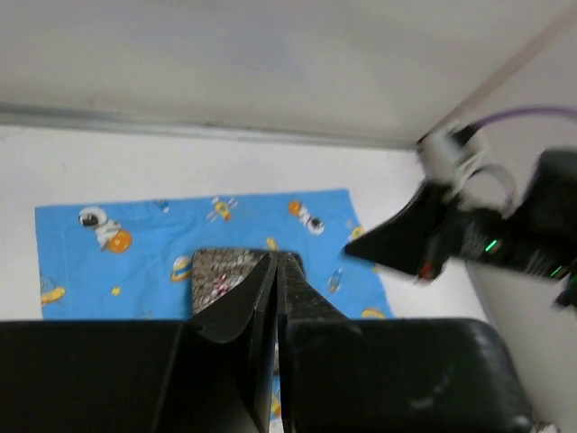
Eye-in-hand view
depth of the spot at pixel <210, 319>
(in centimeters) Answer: That's 7.9 cm.
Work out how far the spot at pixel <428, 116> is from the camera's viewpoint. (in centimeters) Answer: It's roughly 88.5 cm from the lens.
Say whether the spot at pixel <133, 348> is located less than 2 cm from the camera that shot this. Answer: No.
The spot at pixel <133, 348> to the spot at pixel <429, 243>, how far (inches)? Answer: Roughly 13.8 in.
